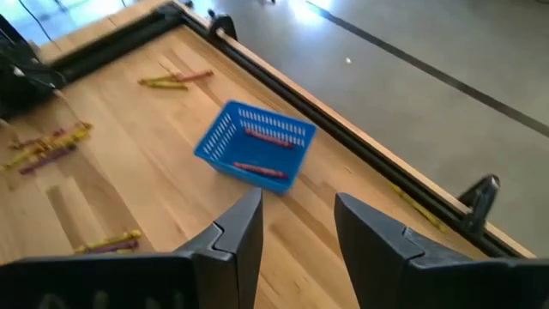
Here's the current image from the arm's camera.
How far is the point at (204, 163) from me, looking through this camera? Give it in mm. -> approximately 461 millimetres
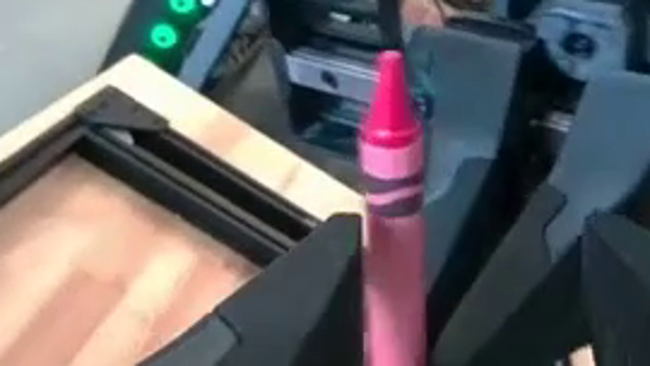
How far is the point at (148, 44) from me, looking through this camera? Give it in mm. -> approximately 2203 millimetres
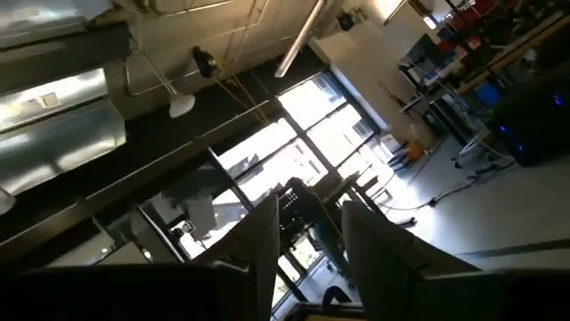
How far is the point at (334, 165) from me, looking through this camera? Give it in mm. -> approximately 4628 millimetres
